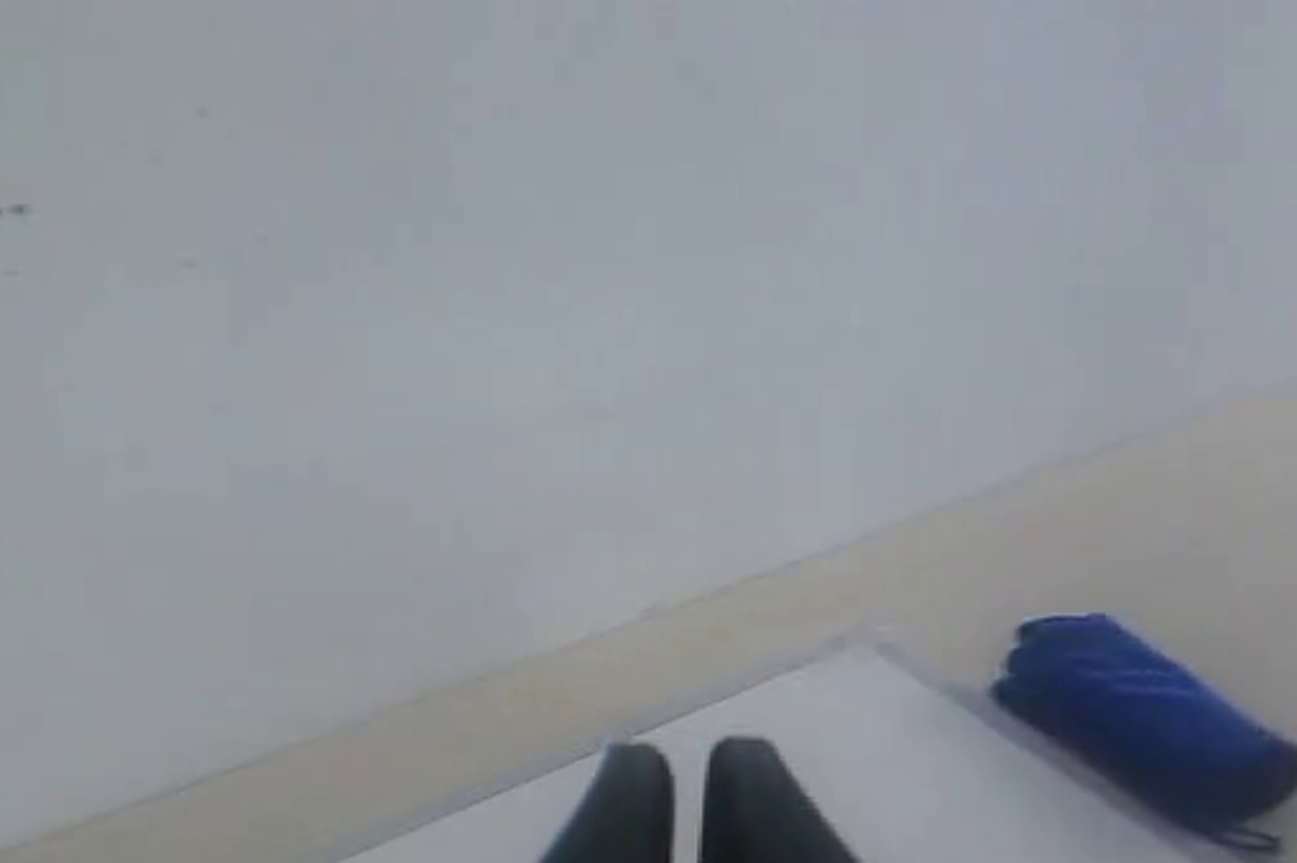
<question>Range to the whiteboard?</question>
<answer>61.0 cm.</answer>
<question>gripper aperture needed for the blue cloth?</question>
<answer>7.0 cm.</answer>
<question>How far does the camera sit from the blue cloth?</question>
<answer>63.9 cm.</answer>
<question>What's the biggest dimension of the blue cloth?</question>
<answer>16.1 cm.</answer>
